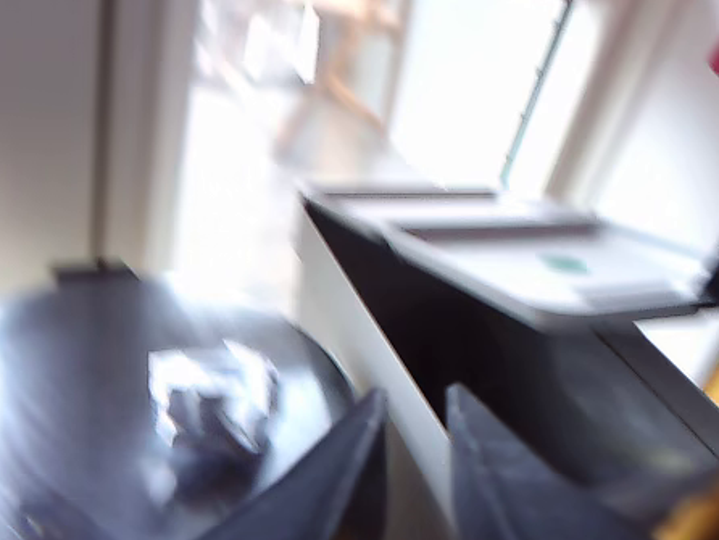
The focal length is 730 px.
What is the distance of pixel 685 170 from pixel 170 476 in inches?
35.09

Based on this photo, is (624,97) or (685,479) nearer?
(685,479)

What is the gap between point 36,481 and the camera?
40.7 centimetres

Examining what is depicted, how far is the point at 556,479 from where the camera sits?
0.312 ft

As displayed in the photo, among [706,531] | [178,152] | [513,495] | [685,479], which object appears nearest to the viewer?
[513,495]

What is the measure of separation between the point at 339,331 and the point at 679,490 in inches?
11.00

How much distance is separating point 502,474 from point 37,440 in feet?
1.300

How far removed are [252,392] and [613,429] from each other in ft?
0.962

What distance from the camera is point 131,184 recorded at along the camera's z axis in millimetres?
696

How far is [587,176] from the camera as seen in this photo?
47.21 inches

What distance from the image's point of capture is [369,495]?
0.110 m

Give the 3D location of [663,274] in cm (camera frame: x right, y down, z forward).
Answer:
(20.2, 0.3, 47.6)

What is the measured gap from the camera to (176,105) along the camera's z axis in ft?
2.225

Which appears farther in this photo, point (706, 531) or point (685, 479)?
point (706, 531)

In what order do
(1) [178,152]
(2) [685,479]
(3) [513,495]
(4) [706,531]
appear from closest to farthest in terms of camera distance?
(3) [513,495] → (2) [685,479] → (1) [178,152] → (4) [706,531]

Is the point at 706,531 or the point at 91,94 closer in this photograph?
the point at 91,94

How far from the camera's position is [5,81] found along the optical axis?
0.577 metres

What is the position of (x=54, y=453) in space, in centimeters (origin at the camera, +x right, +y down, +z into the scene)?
(-17.1, 10.3, 42.4)

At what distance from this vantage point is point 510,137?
123.2 centimetres

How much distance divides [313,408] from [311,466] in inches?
15.91

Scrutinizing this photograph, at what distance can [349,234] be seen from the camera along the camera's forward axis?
2.148 feet

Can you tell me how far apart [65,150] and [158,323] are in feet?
0.677

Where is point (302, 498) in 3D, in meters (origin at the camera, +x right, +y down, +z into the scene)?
(-0.007, 0.028, 0.092)
